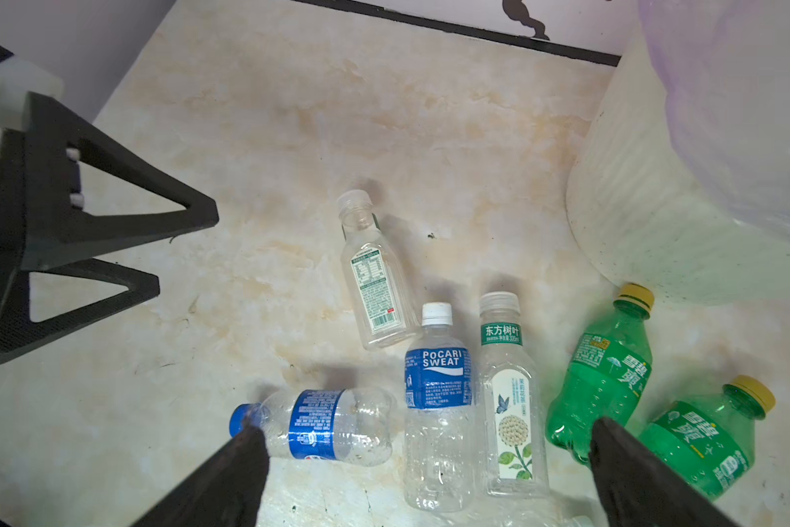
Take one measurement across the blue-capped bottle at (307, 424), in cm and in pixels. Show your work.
Physical size ≈ 15.6 cm
Opposite edges: (230, 421), (389, 428)
Size in the image = √((389 − 230)² + (428 − 421)²) = 159 px
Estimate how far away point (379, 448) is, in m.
0.289
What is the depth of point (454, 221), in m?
0.403
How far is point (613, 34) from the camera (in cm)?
46.2
